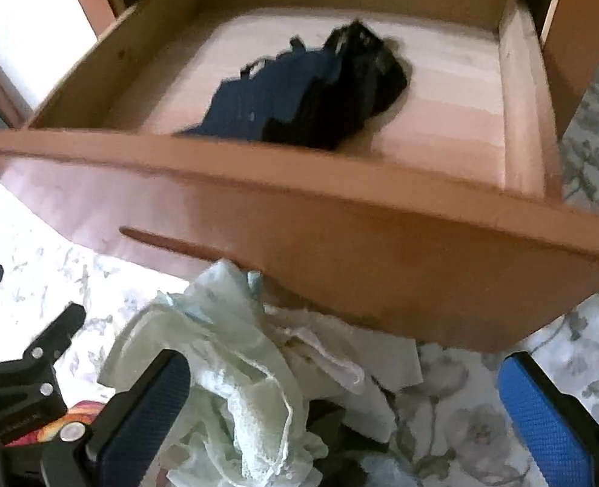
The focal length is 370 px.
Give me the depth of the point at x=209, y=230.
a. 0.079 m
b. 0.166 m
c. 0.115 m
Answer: b. 0.166 m
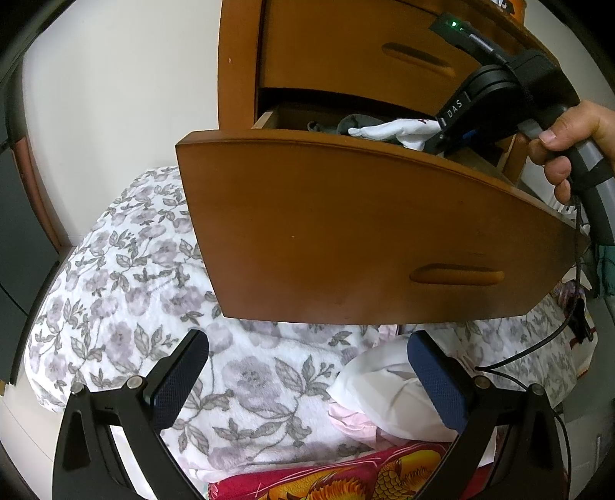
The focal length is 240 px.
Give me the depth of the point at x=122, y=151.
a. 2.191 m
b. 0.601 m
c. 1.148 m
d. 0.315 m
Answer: b. 0.601 m
